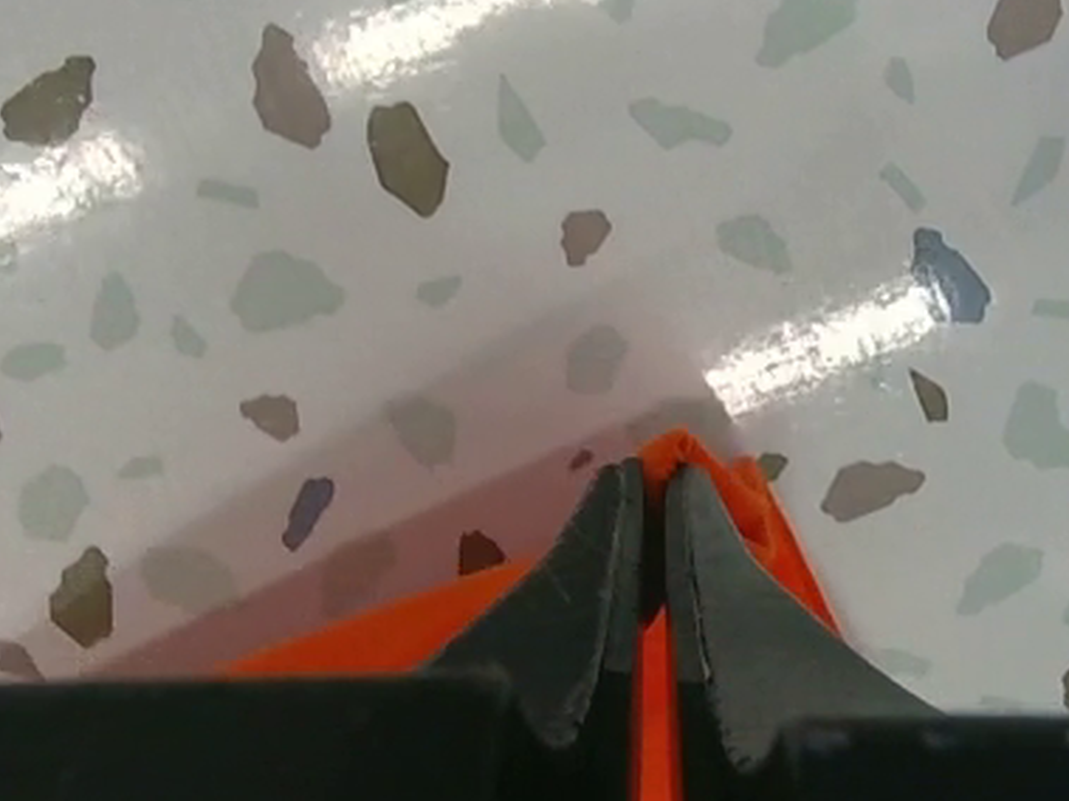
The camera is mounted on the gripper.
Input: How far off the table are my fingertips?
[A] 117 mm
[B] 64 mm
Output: B
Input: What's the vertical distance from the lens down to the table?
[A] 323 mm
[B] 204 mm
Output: B
